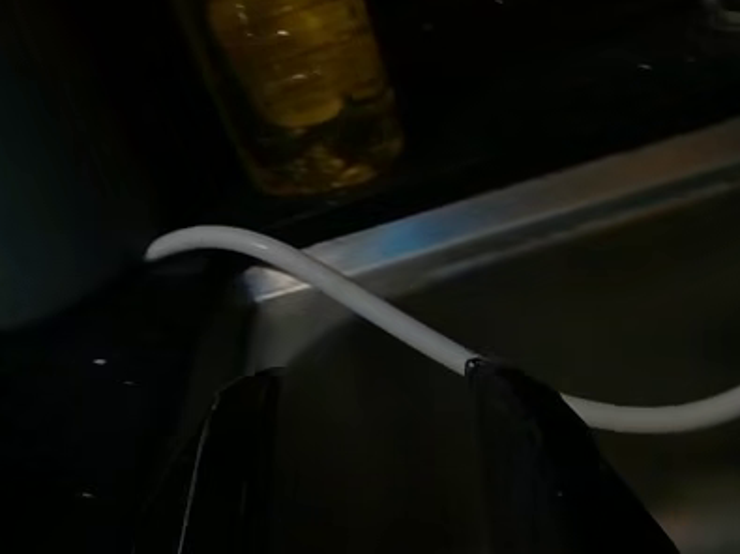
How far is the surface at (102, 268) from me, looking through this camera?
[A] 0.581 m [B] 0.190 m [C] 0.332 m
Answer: C
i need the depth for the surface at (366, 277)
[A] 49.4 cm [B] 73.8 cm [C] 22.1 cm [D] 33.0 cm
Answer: D
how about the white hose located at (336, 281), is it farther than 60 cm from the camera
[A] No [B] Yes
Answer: A
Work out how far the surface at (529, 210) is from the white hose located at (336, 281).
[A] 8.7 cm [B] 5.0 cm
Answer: A
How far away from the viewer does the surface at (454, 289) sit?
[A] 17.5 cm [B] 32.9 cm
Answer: B
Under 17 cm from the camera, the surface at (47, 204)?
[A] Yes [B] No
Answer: B
